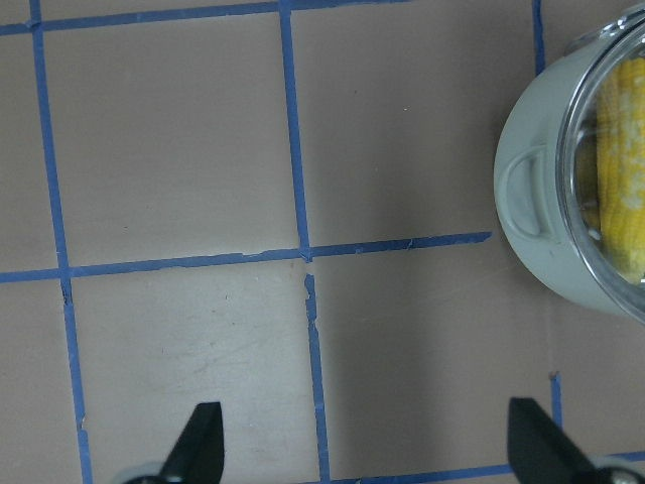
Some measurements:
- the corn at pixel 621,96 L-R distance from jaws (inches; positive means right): 8.7
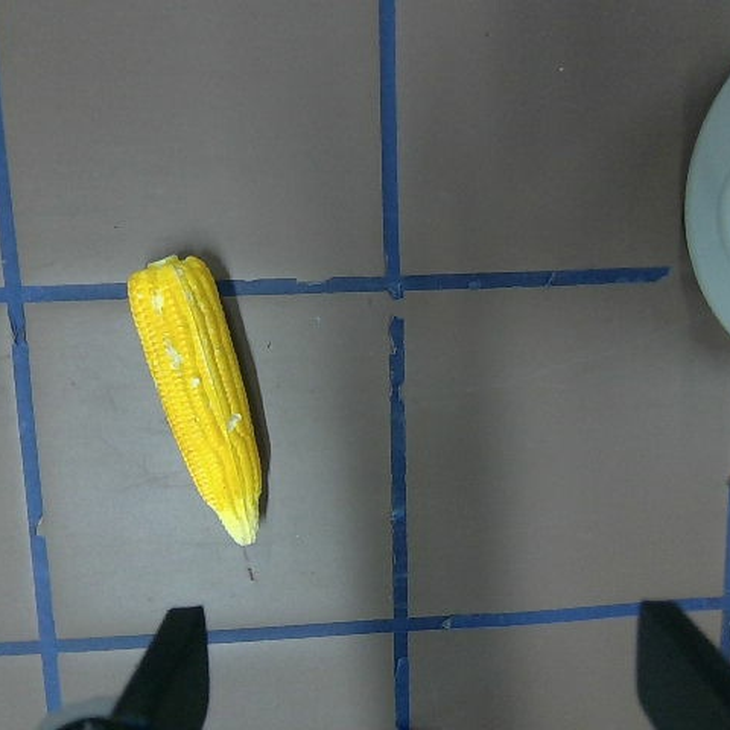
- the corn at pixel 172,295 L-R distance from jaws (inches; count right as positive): -4.7
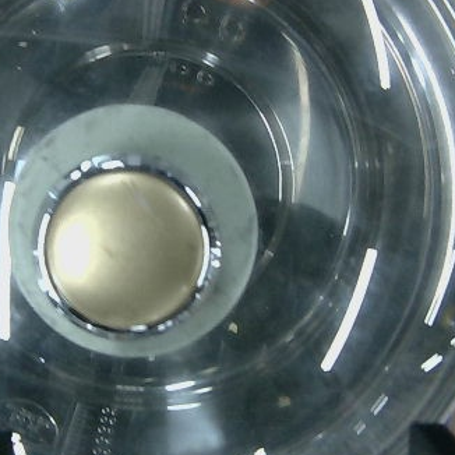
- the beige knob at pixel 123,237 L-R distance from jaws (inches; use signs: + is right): -0.8
